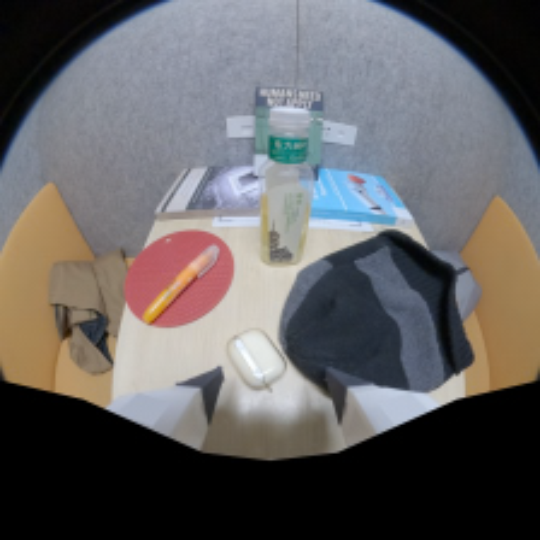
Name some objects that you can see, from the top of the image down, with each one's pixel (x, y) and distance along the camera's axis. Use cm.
1. dark green book: [266, 97], 31.0 cm
2. clear plastic bottle: [288, 179], 19.7 cm
3. gray book: [225, 191], 38.4 cm
4. blue book: [338, 194], 38.3 cm
5. orange highlighter: [201, 263], 27.0 cm
6. red round coaster: [150, 273], 28.1 cm
7. black gray beanie: [382, 309], 22.3 cm
8. white earbud case: [251, 353], 19.4 cm

